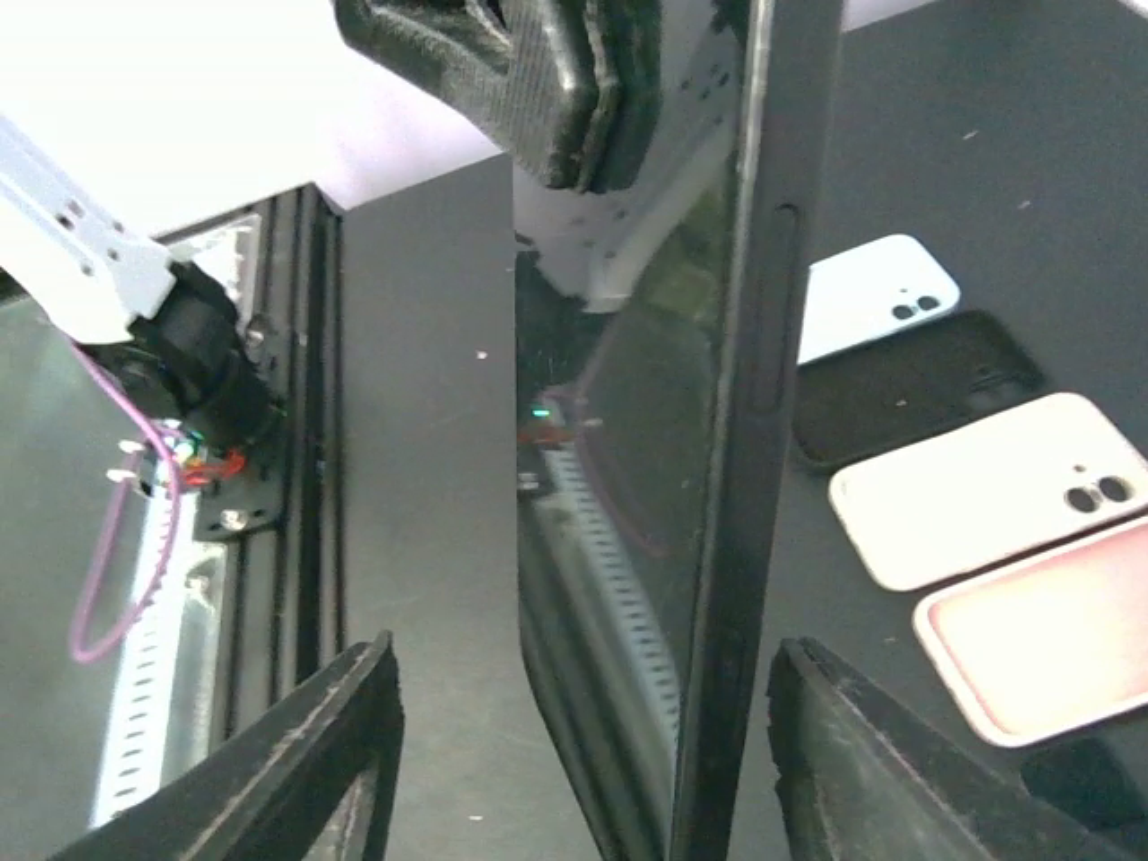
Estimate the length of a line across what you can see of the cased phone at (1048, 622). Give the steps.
Real span ≈ 7.8 cm
Edges: (1026, 561), (1086, 724)
Apparent span = √((1086 - 1026)² + (724 - 561)²) = 174 px
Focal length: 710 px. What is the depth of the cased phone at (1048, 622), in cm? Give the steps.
Depth = focal length × real span / apparent span = 710 × 7.8 / 174 = 31.8 cm
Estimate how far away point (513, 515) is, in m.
0.46
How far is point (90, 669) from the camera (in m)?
0.47
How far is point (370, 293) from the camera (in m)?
0.62
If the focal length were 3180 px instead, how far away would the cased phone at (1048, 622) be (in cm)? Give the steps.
Depth = focal length × real span / apparent span = 3180 × 7.8 / 174 = 142.6 cm
